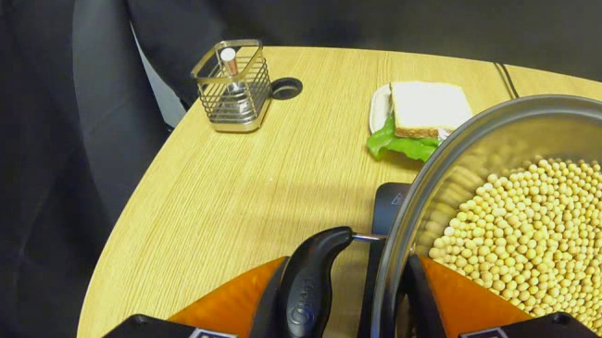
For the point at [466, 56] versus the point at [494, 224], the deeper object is the point at [466, 56].
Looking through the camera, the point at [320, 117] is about 0.448 m away.
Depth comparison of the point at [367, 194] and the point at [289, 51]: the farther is the point at [289, 51].
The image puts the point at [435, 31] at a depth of 0.457 m.
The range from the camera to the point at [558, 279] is 0.127 m.
